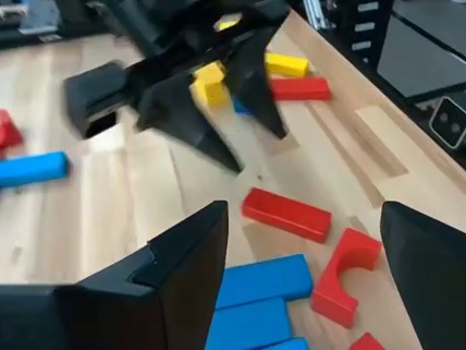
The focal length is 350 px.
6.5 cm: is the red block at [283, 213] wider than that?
no

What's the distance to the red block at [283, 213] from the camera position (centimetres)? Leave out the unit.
30.0

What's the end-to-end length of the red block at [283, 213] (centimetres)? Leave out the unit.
7.8

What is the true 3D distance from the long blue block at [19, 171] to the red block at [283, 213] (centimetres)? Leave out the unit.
25.6

